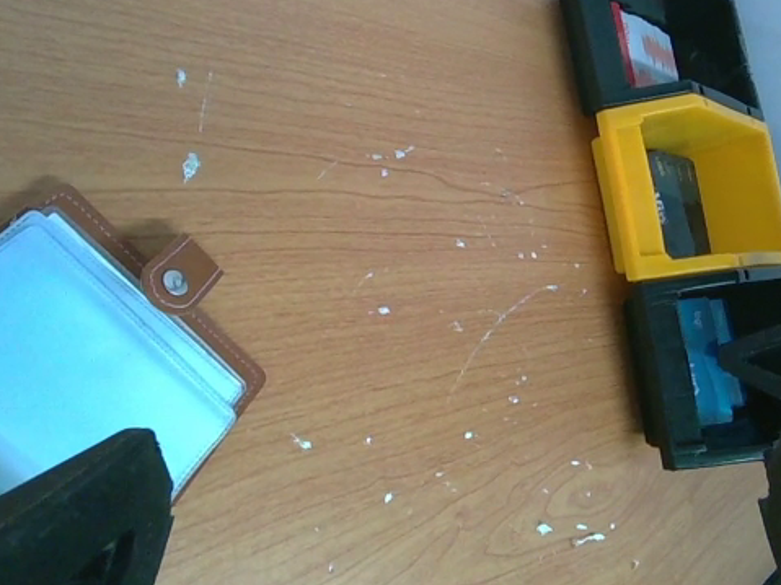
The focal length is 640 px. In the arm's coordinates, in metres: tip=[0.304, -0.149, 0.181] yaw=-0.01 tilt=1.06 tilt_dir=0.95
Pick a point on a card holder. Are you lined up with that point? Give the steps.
Card holder: pixel (74, 343)
Where the gripper would land, going straight down: (100, 471)
Error right in the image ≈ -0.019 m
Error up in the image ≈ 0.039 m
Image right, in the arm's axes = (cos(yaw), sin(yaw)) = (cos(-0.01), sin(-0.01)) = (1.000, -0.010)
Image up, in the arm's axes = (-sin(yaw), cos(yaw)) = (0.010, 1.000)
Move = error right * image right + error up * image up = -0.019 * (1.000, -0.010) + 0.039 * (0.010, 1.000) = (-0.019, 0.039) m
Goal = tip + move = (0.304, -0.149) + (-0.019, 0.039) = (0.285, -0.110) m
Length of the move = sqrt((-0.019)^2 + 0.039^2) = 0.043 m
Lined up (within 0.02 m)? 0.043 >= 0.02, so no
